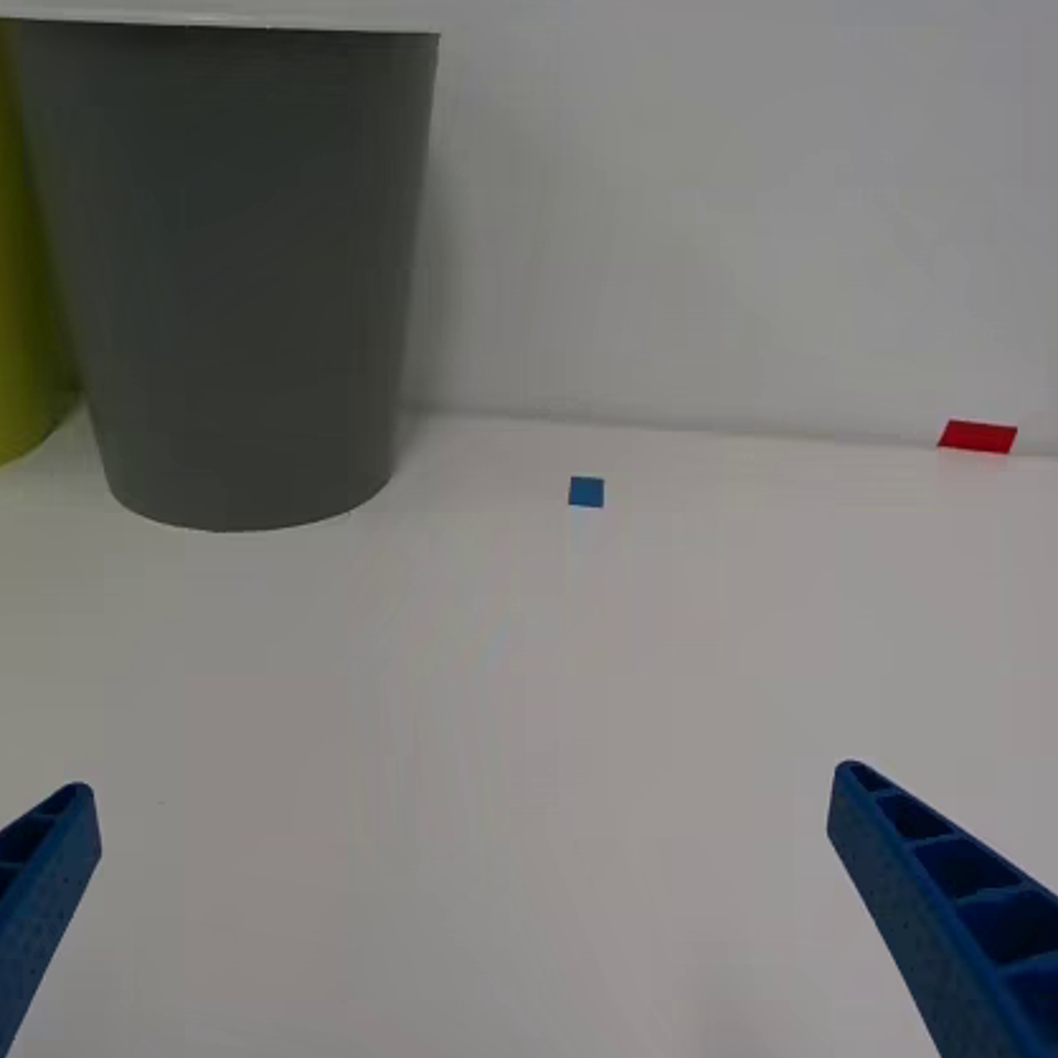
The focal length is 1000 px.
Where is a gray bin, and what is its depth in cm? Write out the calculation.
Location: (234, 262)
Opposite edges: (207, 529), (224, 29)
Size in pixels = sqrt((224 - 207)^2 + (529 - 29)^2) = 500 px
Actual size: about 22.5 cm
Depth = focal length * actual size / size in pixels = 1000 * 22.5 / 500 = 45.0 cm
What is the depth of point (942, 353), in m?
0.614
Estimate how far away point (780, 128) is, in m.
0.559
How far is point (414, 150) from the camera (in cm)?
46.1
